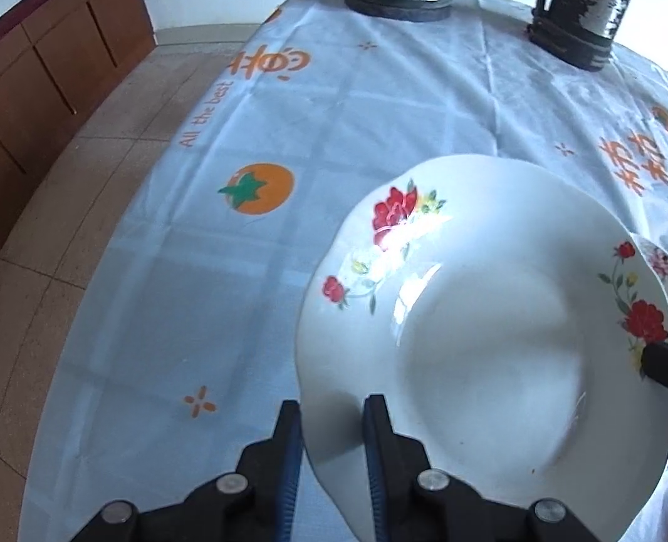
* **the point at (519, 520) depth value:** 6.3 cm
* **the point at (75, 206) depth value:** 132.9 cm
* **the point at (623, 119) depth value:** 35.5 cm
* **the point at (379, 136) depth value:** 31.4 cm
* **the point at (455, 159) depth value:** 14.9 cm
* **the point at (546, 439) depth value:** 13.3 cm
